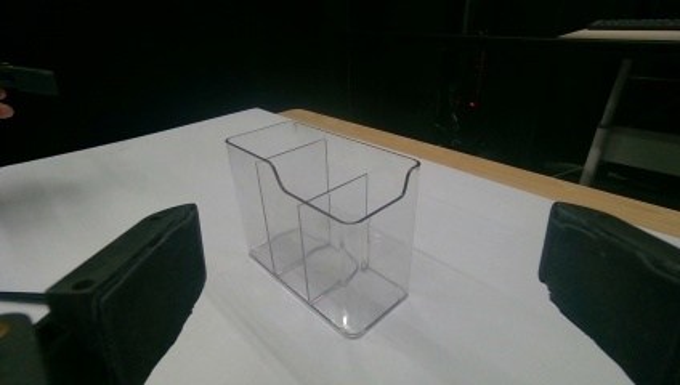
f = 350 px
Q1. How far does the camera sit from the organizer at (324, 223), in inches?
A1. About 7.3 in from the camera.

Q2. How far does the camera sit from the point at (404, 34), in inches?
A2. About 48.4 in from the camera.

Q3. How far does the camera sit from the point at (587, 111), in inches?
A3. About 58.1 in from the camera.

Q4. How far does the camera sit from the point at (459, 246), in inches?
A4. About 11.6 in from the camera.

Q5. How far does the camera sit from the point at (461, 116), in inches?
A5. About 77.9 in from the camera.

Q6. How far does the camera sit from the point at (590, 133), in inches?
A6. About 59.8 in from the camera.

